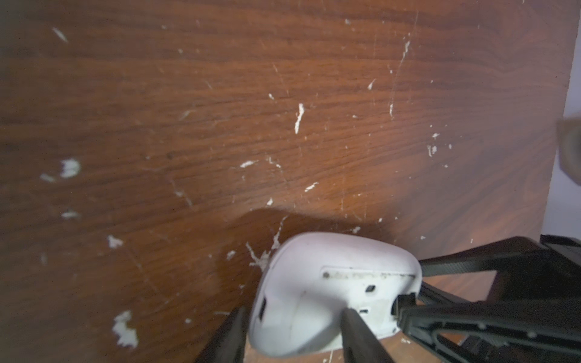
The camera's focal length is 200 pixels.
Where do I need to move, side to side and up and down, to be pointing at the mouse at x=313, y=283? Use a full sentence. In the plane normal to the approach direction, the tool must move to align with the mouse by 0.010 m to the right and 0.015 m up.
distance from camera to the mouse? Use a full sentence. From where the picture was taken, the mouse is about 0.089 m away.
